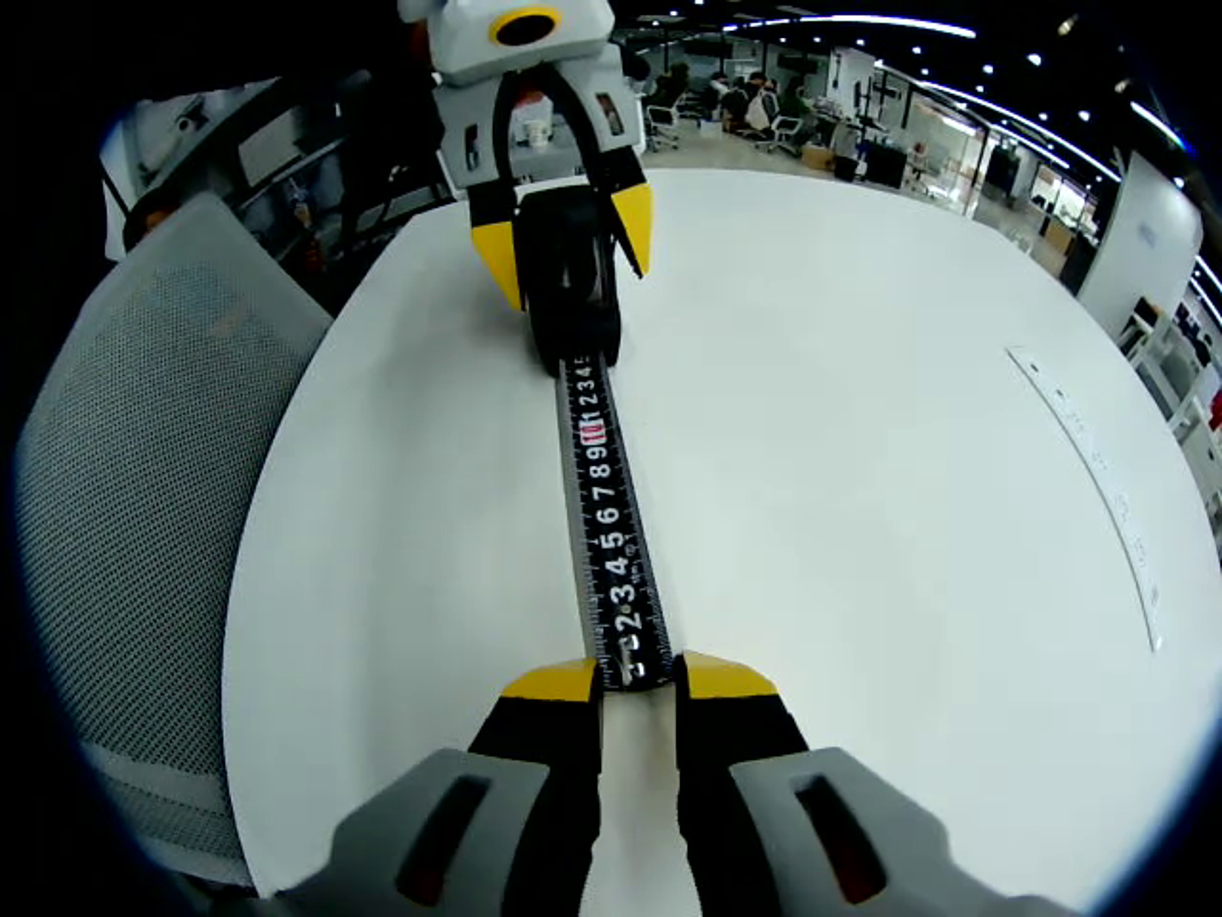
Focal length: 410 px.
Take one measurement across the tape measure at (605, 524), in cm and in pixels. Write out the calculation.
True size ≈ 2.5 cm
Edges: (572, 532), (639, 516)
Size in pixels = √((639 - 572)² + (532 - 516)²) = 69 px
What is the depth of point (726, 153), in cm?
312.9
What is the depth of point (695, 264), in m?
0.28
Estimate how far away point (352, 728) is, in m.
0.11
